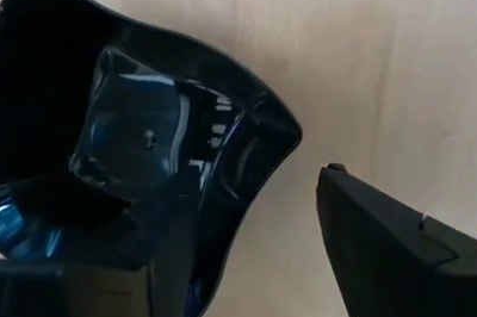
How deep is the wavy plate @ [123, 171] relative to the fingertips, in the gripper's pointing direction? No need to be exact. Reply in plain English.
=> Roughly 1 centimetre.
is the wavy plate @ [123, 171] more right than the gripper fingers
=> no
